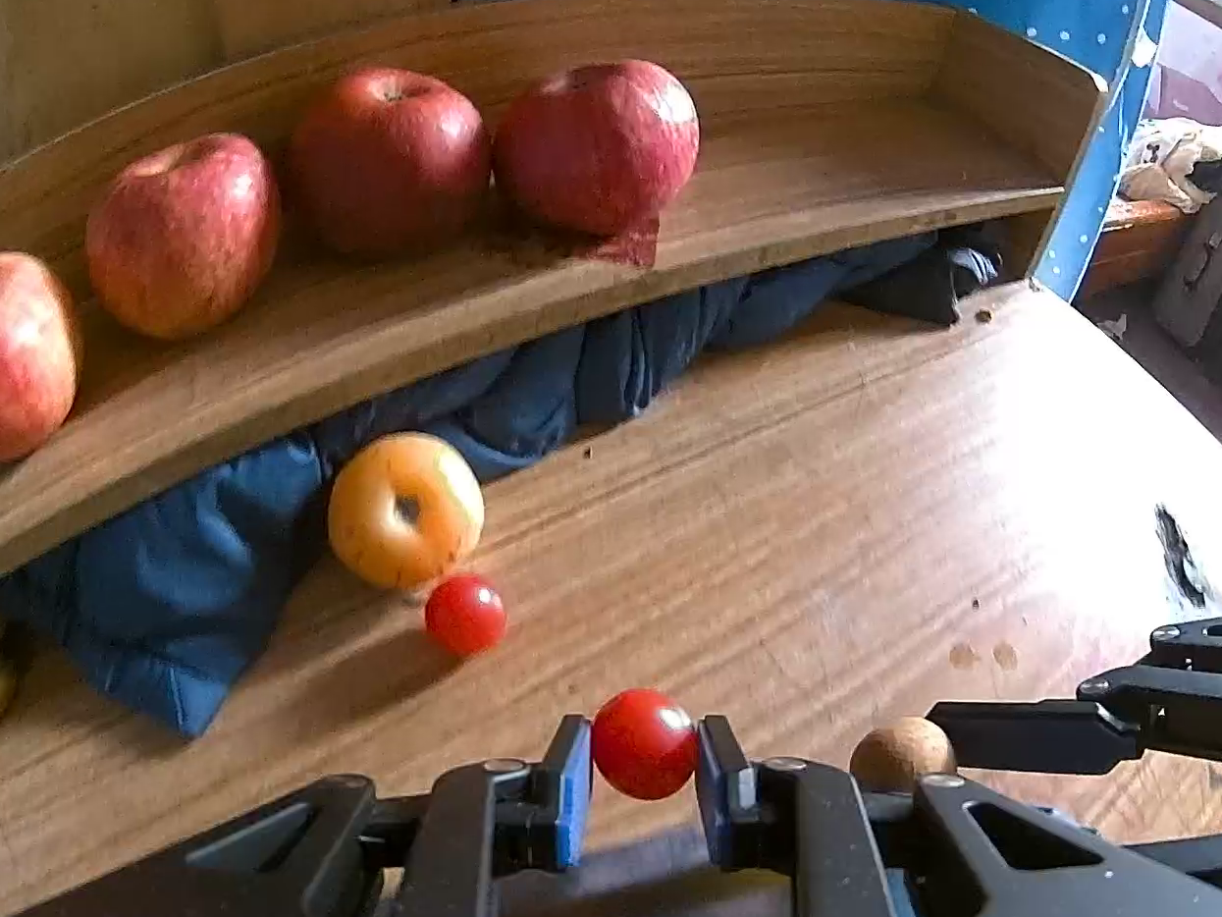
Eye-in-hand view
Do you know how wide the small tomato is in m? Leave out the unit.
0.024
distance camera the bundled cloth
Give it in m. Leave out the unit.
0.181
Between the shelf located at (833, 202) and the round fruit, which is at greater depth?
shelf
